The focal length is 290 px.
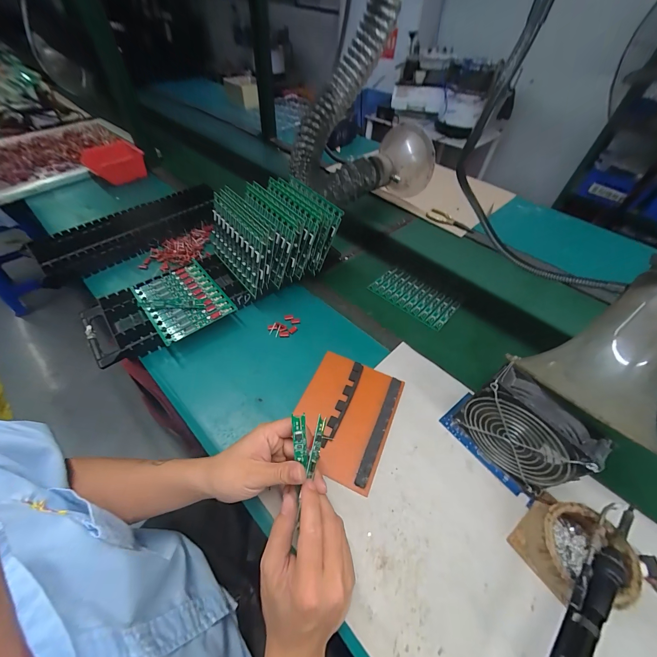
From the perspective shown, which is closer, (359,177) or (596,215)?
(359,177)

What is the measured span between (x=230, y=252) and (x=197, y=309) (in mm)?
121

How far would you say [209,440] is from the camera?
0.388 metres

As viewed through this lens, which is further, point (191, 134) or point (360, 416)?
point (191, 134)

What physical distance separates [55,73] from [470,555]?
5.692 ft

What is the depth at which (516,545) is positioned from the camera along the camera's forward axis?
12.81 inches

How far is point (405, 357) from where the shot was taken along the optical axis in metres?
0.478

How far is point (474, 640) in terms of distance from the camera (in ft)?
0.910

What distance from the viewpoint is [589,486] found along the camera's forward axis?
0.373 m

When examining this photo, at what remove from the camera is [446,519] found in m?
0.342

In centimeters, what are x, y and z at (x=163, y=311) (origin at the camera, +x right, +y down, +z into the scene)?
(-27.0, -2.8, 47.2)

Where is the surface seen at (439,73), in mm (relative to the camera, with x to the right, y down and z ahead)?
(759, -1750, 1985)

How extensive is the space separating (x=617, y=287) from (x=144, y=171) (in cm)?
103.5

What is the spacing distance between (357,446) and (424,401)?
129 mm

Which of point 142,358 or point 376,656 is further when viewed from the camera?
point 142,358

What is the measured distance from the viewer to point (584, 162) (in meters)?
1.600

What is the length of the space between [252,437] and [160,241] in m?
0.503

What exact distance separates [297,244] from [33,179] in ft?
2.735

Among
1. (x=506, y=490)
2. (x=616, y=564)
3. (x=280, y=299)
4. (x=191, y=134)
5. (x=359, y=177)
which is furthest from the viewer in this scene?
(x=191, y=134)

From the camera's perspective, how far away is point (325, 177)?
66.6 centimetres

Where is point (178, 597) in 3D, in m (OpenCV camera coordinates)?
(-0.152, 0.273, 0.293)

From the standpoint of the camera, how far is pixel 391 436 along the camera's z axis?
1.294ft

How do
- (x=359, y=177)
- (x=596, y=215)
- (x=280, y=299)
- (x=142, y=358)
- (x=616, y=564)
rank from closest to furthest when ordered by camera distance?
1. (x=616, y=564)
2. (x=142, y=358)
3. (x=280, y=299)
4. (x=359, y=177)
5. (x=596, y=215)
